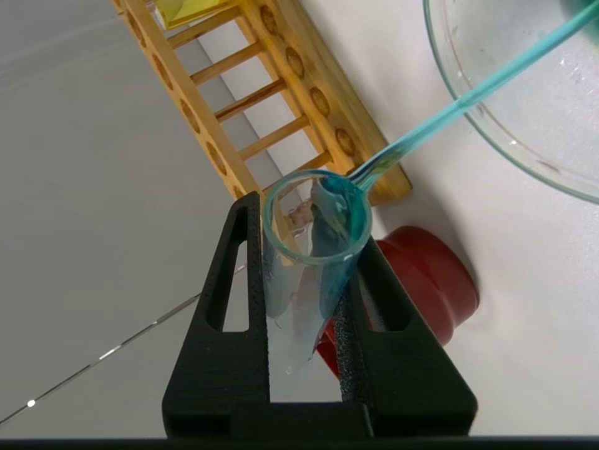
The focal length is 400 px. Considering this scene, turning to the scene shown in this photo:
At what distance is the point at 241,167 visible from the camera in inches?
8.48

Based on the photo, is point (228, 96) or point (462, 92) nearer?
point (462, 92)

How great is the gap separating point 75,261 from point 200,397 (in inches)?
15.38

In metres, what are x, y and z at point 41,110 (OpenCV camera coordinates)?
(-0.268, -0.119, 0.391)

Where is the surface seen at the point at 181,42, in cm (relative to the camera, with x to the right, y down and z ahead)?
(-7.6, -11.7, 25.1)

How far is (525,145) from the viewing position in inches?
4.82

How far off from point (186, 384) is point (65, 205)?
0.40 m

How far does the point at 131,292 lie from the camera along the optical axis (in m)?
0.41

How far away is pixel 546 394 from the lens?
25.0 centimetres

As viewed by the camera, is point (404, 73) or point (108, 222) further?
point (108, 222)

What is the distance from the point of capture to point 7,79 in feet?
1.26

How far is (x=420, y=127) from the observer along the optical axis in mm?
193

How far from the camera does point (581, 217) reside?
16.0cm

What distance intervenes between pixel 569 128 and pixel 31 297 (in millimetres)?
447

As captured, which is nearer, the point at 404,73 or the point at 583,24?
the point at 583,24

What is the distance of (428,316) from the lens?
0.23 meters

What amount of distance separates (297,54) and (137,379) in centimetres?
35.2
